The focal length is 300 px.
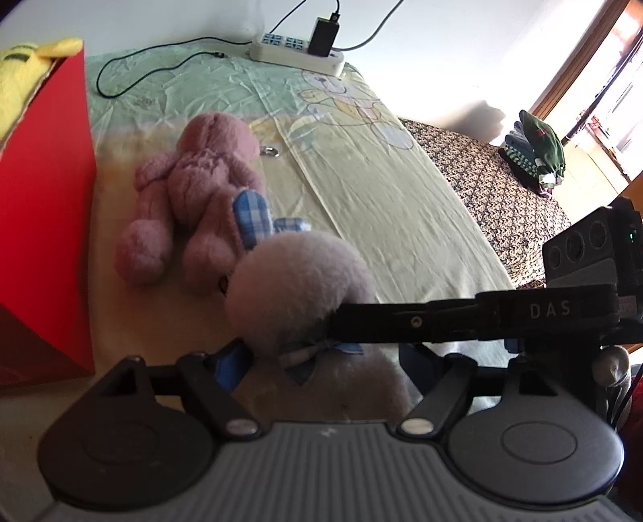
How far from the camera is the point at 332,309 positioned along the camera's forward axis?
0.413 feet

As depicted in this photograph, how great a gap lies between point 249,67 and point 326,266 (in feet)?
1.390

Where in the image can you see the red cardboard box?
(44,225)

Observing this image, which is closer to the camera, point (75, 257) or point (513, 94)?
point (75, 257)

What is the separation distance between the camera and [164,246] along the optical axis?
162 millimetres

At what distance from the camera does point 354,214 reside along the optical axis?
0.271 m

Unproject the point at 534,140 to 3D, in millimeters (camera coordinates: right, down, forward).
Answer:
(678, -421, 768)

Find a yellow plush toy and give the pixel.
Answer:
[24,80]

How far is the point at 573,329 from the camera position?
0.265 feet

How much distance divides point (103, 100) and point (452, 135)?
87.7 cm

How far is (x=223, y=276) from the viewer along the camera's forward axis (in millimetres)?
164

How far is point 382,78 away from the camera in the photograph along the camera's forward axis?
2.100 feet

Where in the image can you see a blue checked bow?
(312, 353)

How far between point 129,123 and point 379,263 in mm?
301

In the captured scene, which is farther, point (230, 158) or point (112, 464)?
point (230, 158)

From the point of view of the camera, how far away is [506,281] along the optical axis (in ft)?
0.990

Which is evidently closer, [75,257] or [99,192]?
[75,257]

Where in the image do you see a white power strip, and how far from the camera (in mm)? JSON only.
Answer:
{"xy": [297, 54], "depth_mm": 401}

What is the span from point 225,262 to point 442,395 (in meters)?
0.136

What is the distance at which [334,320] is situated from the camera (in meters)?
0.126

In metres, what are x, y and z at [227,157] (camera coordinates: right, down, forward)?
(-0.076, -0.080, 0.199)

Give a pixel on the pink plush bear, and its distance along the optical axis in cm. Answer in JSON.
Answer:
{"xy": [201, 189], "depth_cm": 17.8}
